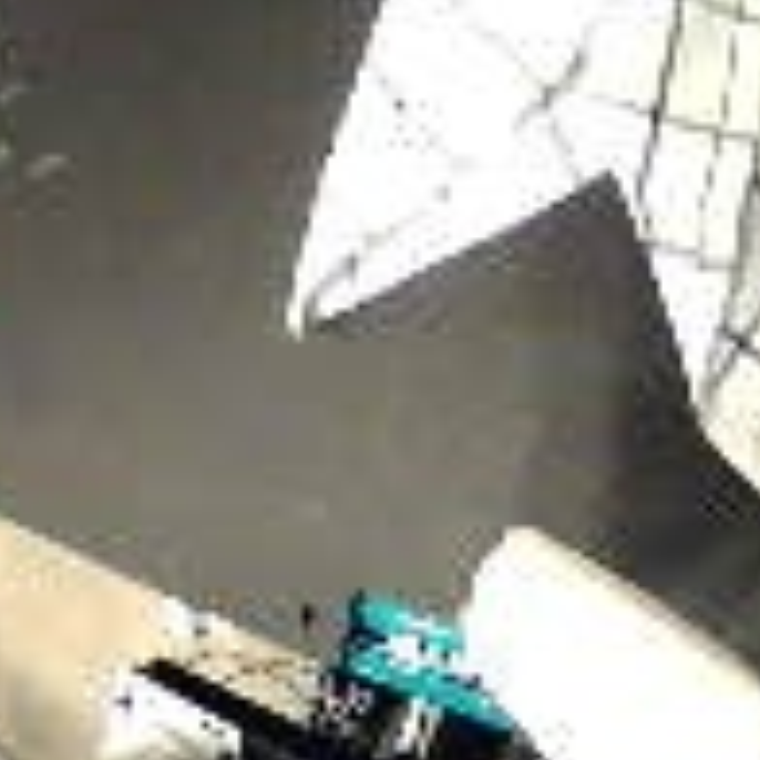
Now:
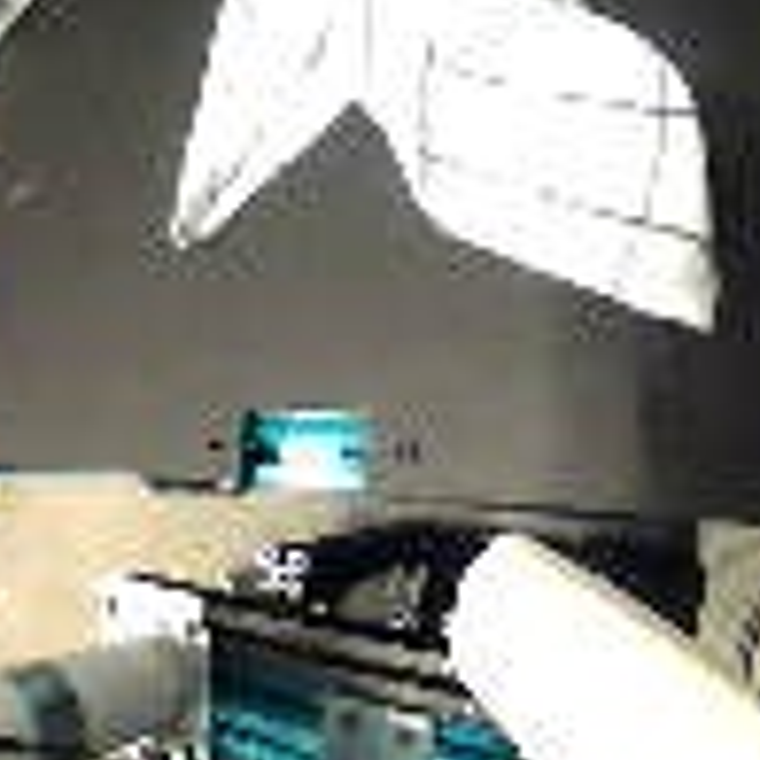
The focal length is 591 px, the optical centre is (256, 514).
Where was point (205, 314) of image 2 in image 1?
[319, 414]
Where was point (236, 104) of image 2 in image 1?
[411, 128]
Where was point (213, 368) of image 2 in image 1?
[317, 511]
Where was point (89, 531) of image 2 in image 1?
hidden
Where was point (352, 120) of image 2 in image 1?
[598, 201]
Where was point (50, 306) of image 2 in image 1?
[79, 336]
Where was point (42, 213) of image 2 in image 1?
[77, 200]
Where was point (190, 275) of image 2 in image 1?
[296, 364]
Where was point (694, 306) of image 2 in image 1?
out of view
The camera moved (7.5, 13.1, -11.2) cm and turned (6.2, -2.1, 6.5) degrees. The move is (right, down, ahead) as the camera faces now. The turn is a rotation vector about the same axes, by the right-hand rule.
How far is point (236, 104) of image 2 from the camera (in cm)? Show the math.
In image 1: (411, 128)
Lens distortion: too large to triangulate
Estimated depth ~ 37.1 cm
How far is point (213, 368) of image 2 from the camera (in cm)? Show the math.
In image 1: (317, 511)
Lens distortion: small
Without the rotation = (317, 511) rotated by (-6.2, 2.1, -6.5) degrees = (342, 567)
Disparity in y = 567 - 368 = 199 px
Pixels from centre = 567 - 514 = 53 px
Depth = (focal length * move down - pixels from centre * move ahead) / disparity = (591 * 13.1 - 53 * (-11.2)) / 199 = (7742.1 - (-593.6)) / 199 = 8335.7 / 199 = 41.9 cm
